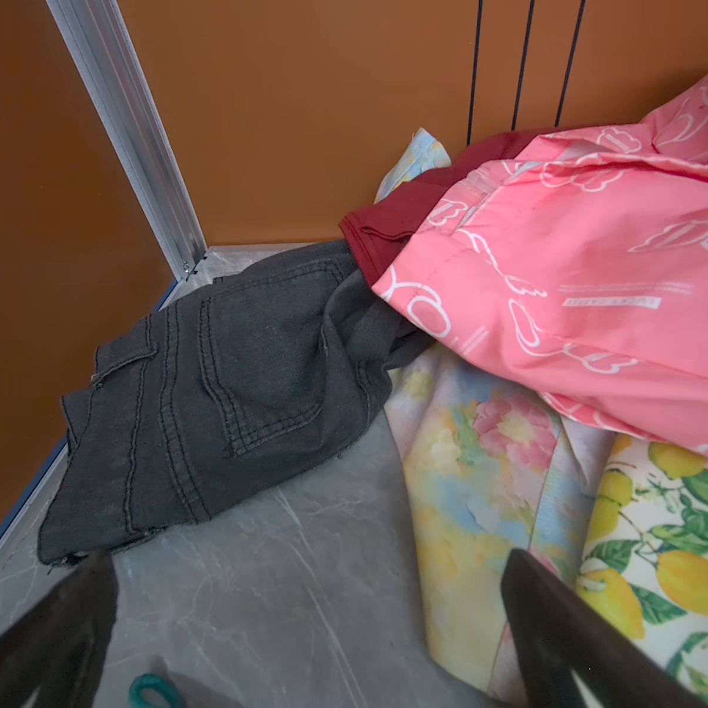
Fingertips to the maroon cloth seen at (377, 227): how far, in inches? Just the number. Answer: 9.3
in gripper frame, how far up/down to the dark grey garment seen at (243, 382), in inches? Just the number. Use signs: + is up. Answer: -1.9
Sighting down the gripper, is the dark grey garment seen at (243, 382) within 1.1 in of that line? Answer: No.
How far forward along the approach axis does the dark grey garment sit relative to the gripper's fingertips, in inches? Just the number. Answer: 6.5
